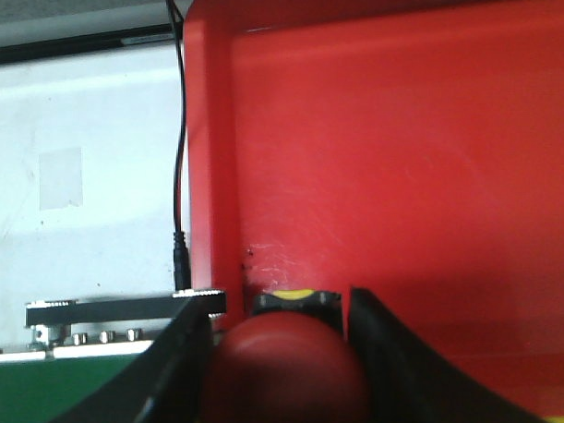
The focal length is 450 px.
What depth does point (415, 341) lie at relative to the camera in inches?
3.45

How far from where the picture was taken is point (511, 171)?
0.891ft

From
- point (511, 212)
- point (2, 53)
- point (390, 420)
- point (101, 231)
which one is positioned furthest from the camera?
point (2, 53)

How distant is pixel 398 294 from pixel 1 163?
0.280 meters

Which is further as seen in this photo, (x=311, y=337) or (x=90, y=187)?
(x=90, y=187)

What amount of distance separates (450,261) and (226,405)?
0.203 metres

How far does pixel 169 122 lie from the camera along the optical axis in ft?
1.007

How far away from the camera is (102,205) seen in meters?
0.301

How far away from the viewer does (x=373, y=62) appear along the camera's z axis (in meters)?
0.294

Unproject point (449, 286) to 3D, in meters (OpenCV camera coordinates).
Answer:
(0.095, 0.043, 0.263)

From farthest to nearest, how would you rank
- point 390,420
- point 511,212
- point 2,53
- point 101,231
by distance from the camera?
point 2,53 → point 101,231 → point 511,212 → point 390,420

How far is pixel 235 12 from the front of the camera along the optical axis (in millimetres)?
283

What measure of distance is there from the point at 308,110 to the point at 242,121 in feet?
0.145

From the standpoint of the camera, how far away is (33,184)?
310 mm

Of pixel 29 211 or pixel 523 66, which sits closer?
pixel 523 66

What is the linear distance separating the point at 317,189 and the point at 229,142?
0.063 m

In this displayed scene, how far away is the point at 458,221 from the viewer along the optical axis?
270 mm

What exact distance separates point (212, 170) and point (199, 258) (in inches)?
2.04

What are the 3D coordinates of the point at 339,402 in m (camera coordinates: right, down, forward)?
(0.011, 0.038, 0.093)

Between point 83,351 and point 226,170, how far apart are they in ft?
0.414

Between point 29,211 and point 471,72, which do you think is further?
point 29,211

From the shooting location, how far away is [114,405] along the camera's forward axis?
0.069 m

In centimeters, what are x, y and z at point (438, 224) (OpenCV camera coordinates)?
(9.3, 0.8, 27.1)
